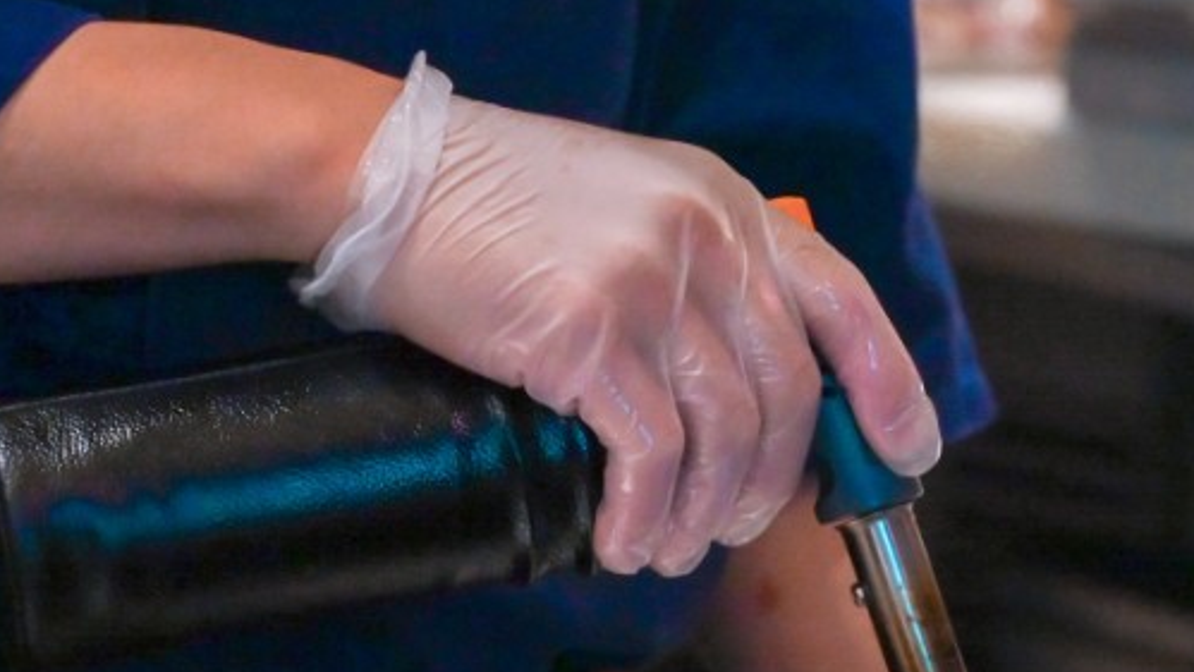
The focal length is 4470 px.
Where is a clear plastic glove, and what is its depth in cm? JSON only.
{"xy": [623, 309], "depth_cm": 115.8}
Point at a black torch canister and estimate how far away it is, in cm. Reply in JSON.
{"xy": [369, 510], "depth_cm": 109.8}
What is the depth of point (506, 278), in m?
1.154
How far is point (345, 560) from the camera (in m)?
1.099
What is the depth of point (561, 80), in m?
1.274
